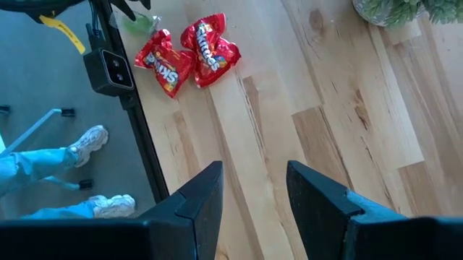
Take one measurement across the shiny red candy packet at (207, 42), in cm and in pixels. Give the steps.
Physical size ≈ 7.2 cm
Edges: (199, 20), (221, 75)
Size in pixels = √((221 − 199)² + (75 − 20)²) = 59 px
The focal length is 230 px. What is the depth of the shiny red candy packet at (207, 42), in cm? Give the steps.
Depth = focal length × physical size / size in pixels = 230 × 7.2 / 59 = 28.1 cm
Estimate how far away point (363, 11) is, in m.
0.23
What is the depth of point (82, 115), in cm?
121.5
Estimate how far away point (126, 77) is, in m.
0.30
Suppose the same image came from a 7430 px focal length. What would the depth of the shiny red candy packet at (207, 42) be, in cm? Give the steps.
Depth = focal length × physical size / size in pixels = 7430 × 7.2 / 59 = 906.7 cm
